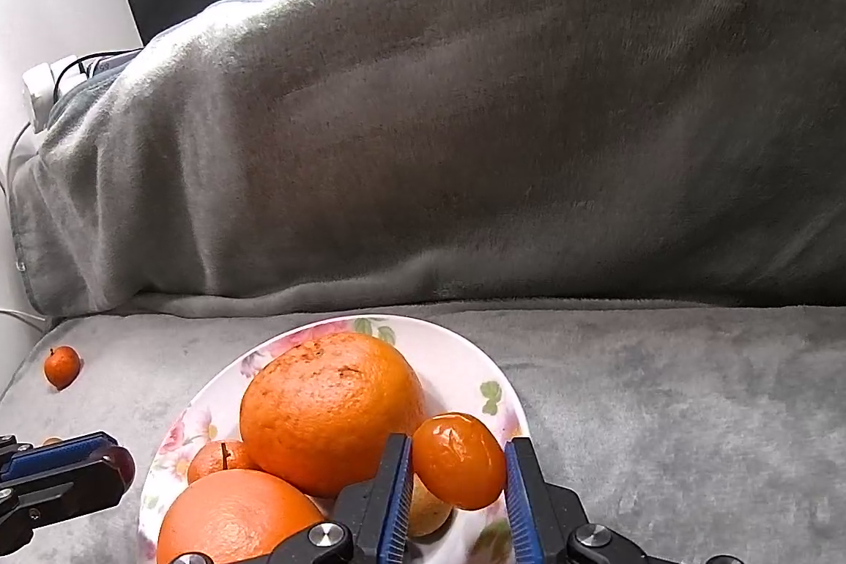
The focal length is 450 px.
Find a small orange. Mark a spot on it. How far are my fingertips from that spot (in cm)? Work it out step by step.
Where the fingertips would meet: at (457, 459), depth ~ 12.9 cm
Small orange: at (458, 458), depth ~ 11.2 cm
Ahead = object depth - fingertip depth = 11.2 - 12.9 = -1.7 cm
Right of the fingertips ~ 0.0 cm
Down from the fingertips ~ -0.5 cm
Distance = sqrt(ahead**2 + right**2 + down**2) = sqrt((-1.7)**2 + 0.0**2 + (-0.5)**2) = 1.8 cm
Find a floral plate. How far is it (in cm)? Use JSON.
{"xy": [450, 341], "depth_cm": 19.8}
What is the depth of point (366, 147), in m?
0.208
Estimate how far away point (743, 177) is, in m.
0.170
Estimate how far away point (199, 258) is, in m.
0.312
